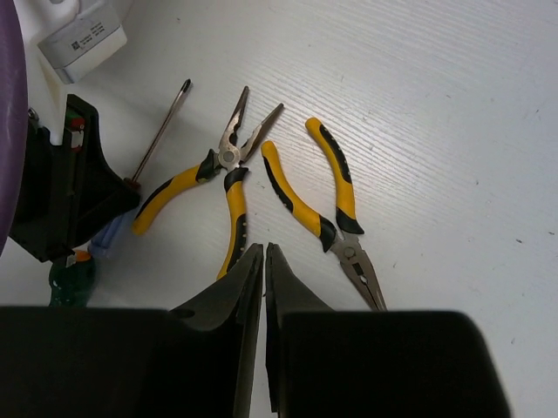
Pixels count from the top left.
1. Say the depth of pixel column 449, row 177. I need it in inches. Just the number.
10.1
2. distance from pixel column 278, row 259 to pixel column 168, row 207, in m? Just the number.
0.196
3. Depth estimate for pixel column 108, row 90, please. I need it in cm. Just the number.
30.4
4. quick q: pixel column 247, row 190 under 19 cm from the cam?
nope
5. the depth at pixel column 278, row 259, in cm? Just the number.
12.4
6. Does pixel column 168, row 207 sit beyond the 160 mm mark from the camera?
yep
